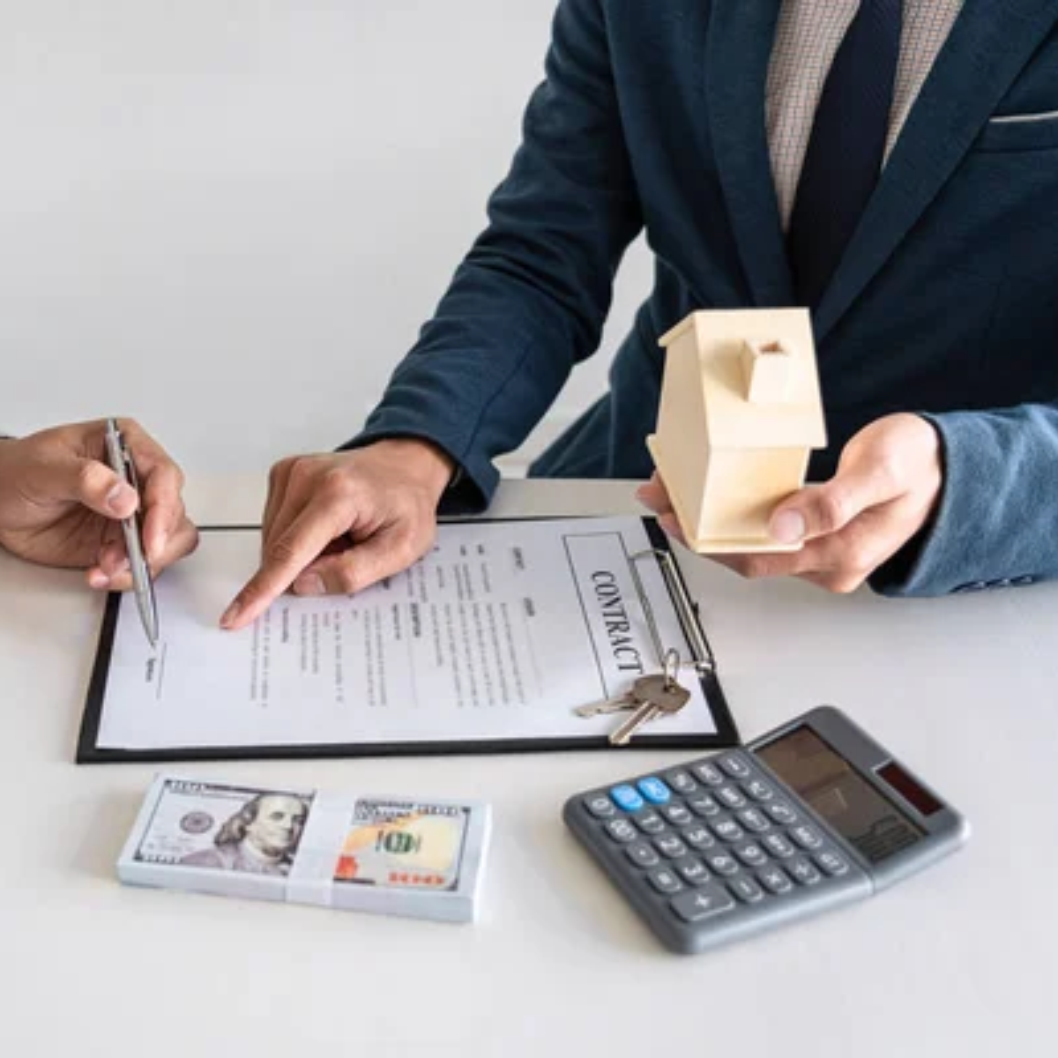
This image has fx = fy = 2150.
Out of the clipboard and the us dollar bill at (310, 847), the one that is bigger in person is the clipboard.
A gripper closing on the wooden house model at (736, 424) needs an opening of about 0.073 metres.
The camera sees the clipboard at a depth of 0.995 metres.
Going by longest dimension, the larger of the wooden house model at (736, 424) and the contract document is the contract document.
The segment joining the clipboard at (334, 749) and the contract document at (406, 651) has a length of 0.086 metres.
